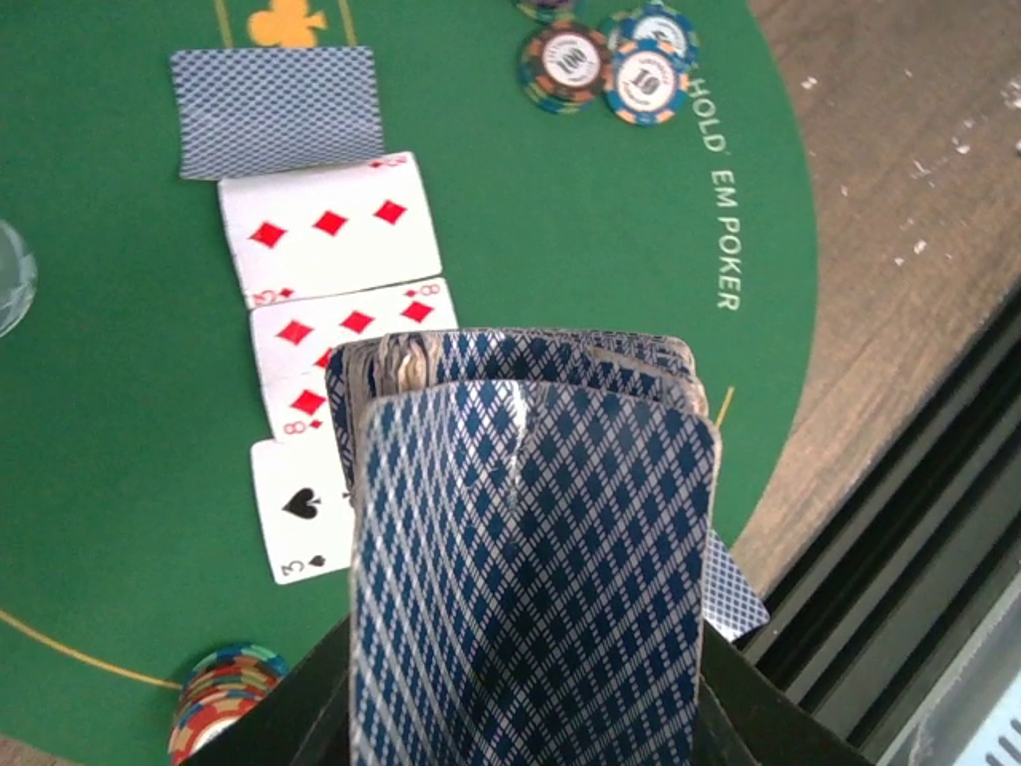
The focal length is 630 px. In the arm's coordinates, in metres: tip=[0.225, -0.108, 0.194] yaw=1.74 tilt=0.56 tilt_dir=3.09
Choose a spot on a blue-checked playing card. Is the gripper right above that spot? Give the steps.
Blue-checked playing card: at (533, 514)
Spot straight below the gripper: (462, 513)
Offset right in the image ≈ -0.001 m
Offset up in the image ≈ 0.016 m
Image right, in the arm's axes = (cos(yaw), sin(yaw)) = (cos(1.74), sin(1.74)) = (-0.168, 0.986)
Image up, in the arm's axes = (-sin(yaw), cos(yaw)) = (-0.986, -0.168)
Move = offset right * image right + offset up * image up = -0.001 * (-0.168, 0.986) + 0.016 * (-0.986, -0.168) = (-0.016, -0.004) m
Target = tip + move = (0.225, -0.108) + (-0.016, -0.004) = (0.209, -0.112) m
Distance to move = sqrt((-0.016)^2 + (-0.004)^2) = 0.016 m
Lined up (within 0.02 m)? 0.016 < 0.02, so yes
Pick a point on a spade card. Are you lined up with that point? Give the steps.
Spade card: at (307, 517)
Spot straight below the gripper: (462, 513)
Offset right in the image ≈ -0.066 m
Offset up in the image ≈ 0.000 m
Image right, in the arm's axes = (cos(yaw), sin(yaw)) = (cos(1.74), sin(1.74)) = (-0.168, 0.986)
Image up, in the arm's axes = (-sin(yaw), cos(yaw)) = (-0.986, -0.168)
Move = offset right * image right + offset up * image up = -0.066 * (-0.168, 0.986) + 0.000 * (-0.986, -0.168) = (0.011, -0.065) m
Target = tip + move = (0.225, -0.108) + (0.011, -0.065) = (0.236, -0.173) m
Distance to move = sqrt(0.011^2 + (-0.065)^2) = 0.066 m
Lined up (within 0.02 m)? 0.066 >= 0.02, so no
